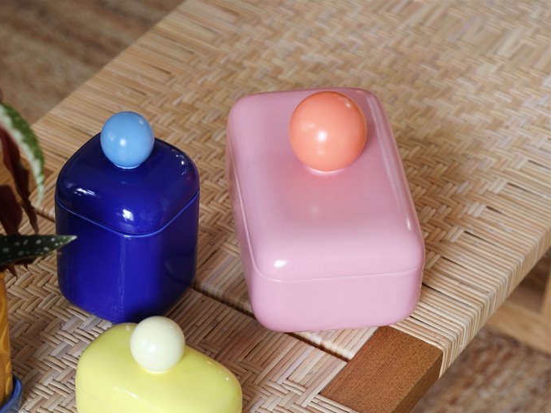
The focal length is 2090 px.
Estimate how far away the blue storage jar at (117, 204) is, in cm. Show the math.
Opposite edges: (127, 111), (127, 322)
Actual size ≈ 15.1 cm
Apparent size = 322 - 111 = 211 px
Depth = focal length × actual size / apparent size = 2090 × 15.1 / 211 = 149.6 cm
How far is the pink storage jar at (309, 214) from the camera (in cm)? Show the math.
Opposite edges: (329, 89), (327, 329)
Actual size ≈ 17.6 cm
Apparent size = √((329 - 327)² + (329 - 89)²) = 240 px
Depth = focal length × actual size / apparent size = 2090 × 17.6 / 240 = 153.3 cm
